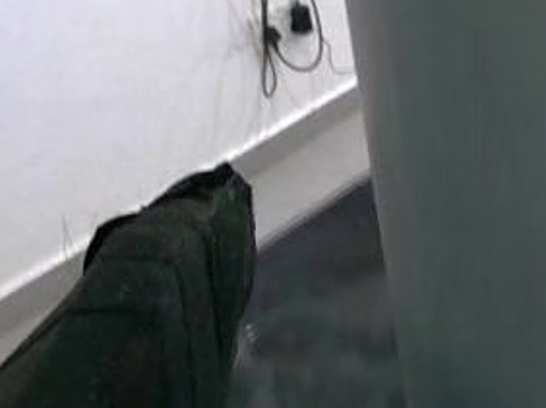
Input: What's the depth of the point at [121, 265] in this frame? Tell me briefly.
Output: Estimated at 81 mm.
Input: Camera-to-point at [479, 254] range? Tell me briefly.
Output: Around 64 mm.
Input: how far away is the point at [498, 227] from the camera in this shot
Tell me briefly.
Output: Somewhere near 62 mm.
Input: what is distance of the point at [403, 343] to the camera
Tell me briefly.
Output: Maybe 78 mm.
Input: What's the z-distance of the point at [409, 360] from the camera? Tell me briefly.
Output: 79 mm, roughly.
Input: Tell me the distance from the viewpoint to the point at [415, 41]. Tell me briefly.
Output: 60 mm or so.
